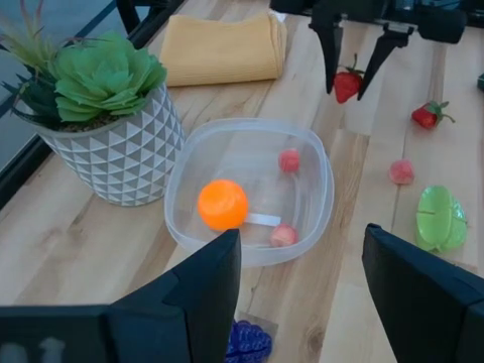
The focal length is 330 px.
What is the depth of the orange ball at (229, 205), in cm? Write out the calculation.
True size: about 5.1 cm
Endpoints: (198, 205), (247, 205)
Apparent size = 247 - 198 = 49 px
Depth = focal length * true size / apparent size = 330 * 5.1 / 49 = 34.3 cm
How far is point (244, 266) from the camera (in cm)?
34.4
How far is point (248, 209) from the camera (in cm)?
37.8
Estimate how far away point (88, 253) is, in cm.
35.9
